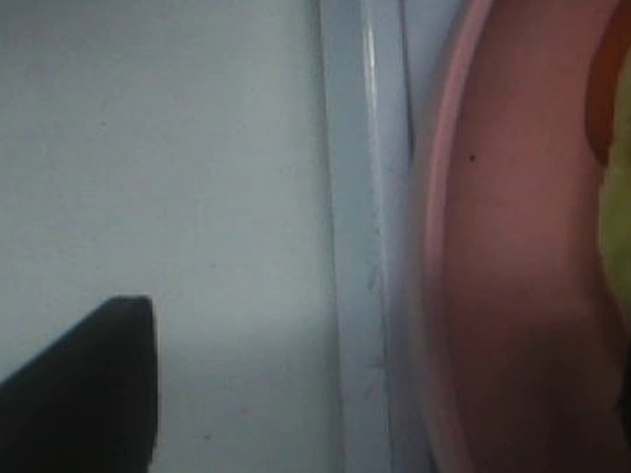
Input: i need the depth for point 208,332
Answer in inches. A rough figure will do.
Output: Depth: 8 inches.
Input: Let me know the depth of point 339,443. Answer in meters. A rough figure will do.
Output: Approximately 0.22 meters.
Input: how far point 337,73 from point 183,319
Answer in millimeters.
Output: Somewhere around 67 millimeters.
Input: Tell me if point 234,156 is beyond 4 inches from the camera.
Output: yes
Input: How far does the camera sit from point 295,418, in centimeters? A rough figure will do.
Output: About 22 centimeters from the camera.
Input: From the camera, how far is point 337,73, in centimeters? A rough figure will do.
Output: About 20 centimeters from the camera.
